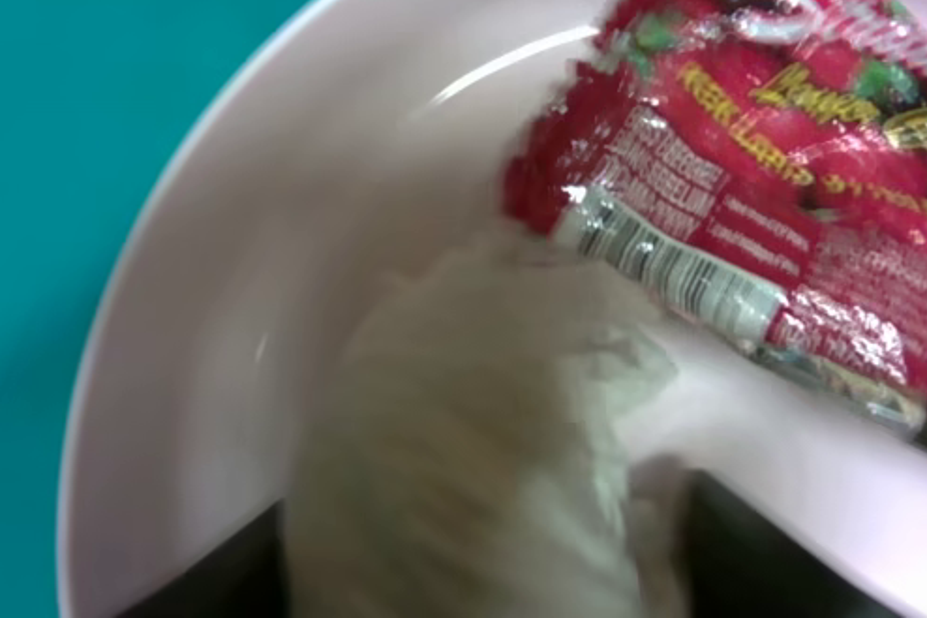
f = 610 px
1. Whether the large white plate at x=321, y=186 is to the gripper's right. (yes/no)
no
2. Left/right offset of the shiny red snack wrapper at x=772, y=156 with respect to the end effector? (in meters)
0.043 m right
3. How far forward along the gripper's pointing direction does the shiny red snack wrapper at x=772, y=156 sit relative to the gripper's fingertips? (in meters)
0.029 m
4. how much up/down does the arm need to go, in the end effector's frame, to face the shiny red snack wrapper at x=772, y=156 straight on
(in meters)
0.047 m up
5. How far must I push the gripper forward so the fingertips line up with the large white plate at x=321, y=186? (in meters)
0.019 m
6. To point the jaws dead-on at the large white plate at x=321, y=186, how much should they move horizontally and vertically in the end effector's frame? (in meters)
0.029 m left / 0.045 m up
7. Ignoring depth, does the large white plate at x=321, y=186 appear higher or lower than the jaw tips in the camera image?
higher
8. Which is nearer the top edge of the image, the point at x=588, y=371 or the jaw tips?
the point at x=588, y=371
